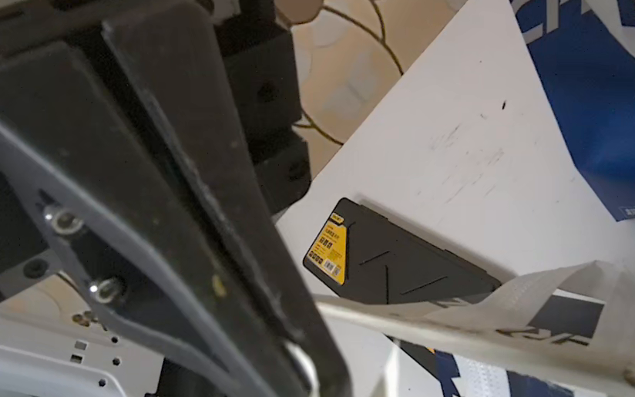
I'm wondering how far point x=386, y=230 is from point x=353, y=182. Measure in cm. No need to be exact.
roughly 13 cm
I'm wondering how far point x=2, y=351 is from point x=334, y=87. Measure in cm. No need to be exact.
roughly 52 cm
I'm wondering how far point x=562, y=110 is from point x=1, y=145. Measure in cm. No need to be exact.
roughly 32 cm
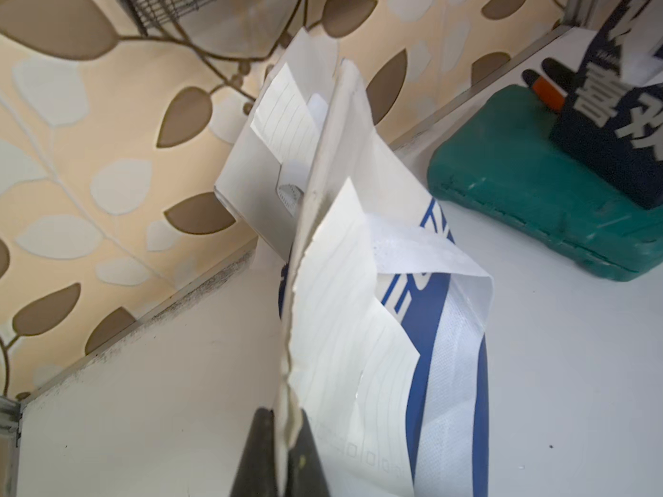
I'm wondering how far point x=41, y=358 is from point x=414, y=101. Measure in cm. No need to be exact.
roughly 73 cm
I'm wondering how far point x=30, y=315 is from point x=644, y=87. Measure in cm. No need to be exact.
roughly 73 cm
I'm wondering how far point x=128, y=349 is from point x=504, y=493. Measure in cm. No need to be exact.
roughly 48 cm
